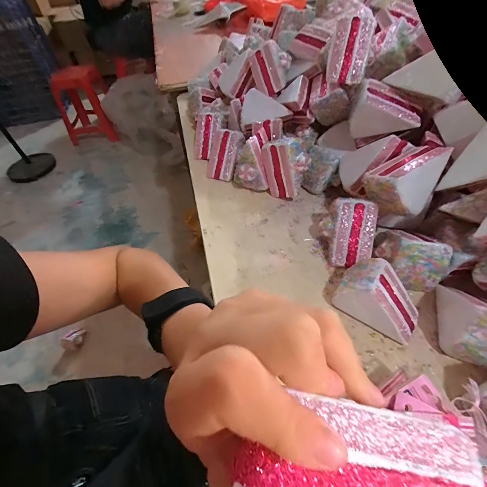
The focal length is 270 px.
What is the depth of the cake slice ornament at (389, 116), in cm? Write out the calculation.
Opposite edges: (349, 115), (421, 115)
Actual size ≈ 10.2 cm
Size in the image = 421 − 349 = 72 px
Distance = focal length × actual size ÷ size in the image = 270 × 10.2 ÷ 72 = 38.2 cm
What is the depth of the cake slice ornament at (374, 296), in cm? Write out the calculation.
Opposite edges: (342, 276), (418, 318)
Actual size ≈ 9.4 cm
Size in the image = √((418 − 342)² + (318 − 276)²) = 87 px
Distance = focal length × actual size ÷ size in the image = 270 × 9.4 ÷ 87 = 29.2 cm
